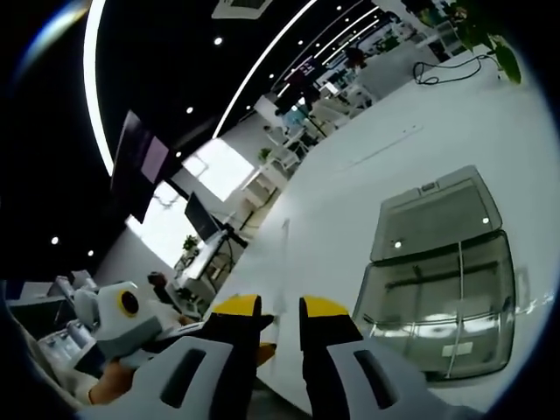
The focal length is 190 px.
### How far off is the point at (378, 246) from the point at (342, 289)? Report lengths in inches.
3.4 inches.

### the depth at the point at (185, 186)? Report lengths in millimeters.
4610 millimeters.

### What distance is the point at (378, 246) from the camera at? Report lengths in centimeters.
20.4 centimeters.

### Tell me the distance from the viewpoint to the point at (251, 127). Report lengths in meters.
5.781 meters.

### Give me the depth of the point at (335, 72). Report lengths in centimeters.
460.7 centimeters.

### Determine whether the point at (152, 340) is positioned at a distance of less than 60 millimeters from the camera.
No.

